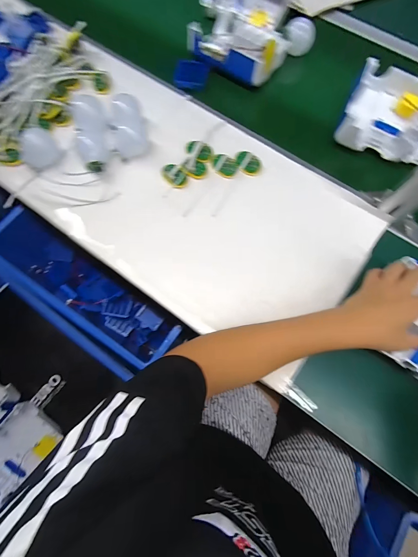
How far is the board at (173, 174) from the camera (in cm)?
47.7
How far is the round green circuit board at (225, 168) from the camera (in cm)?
48.0
